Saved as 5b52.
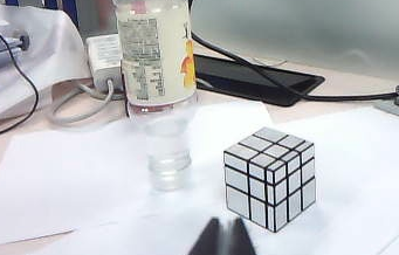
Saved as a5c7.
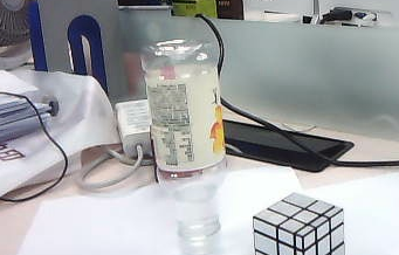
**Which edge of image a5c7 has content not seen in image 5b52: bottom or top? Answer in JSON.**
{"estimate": "top"}

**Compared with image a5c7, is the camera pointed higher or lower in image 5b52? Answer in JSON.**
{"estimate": "lower"}

